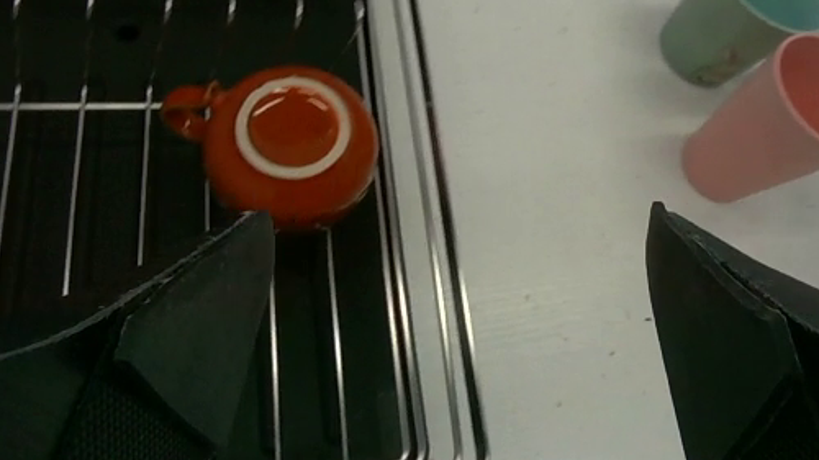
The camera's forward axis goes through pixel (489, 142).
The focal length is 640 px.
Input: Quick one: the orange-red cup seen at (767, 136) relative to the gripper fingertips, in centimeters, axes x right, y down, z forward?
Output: (18.7, -2.8, 25.9)
